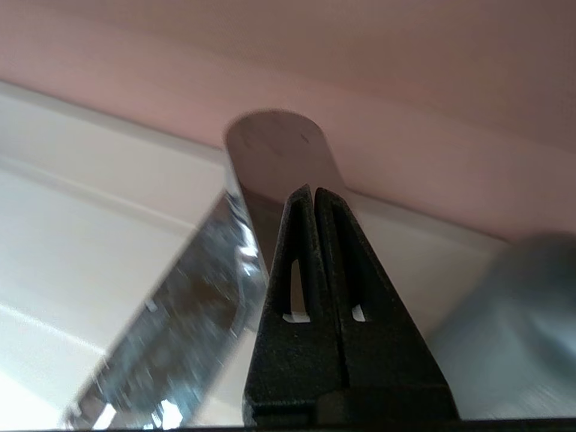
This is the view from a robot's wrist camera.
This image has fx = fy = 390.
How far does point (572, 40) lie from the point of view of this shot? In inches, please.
About 5.9 inches
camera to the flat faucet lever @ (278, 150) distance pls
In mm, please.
About 151 millimeters
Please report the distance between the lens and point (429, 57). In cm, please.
About 17.4 centimeters
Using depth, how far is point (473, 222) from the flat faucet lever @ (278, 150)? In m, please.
About 0.144 meters
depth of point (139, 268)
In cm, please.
About 27.9 centimeters
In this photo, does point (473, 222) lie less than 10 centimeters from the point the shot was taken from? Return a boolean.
False
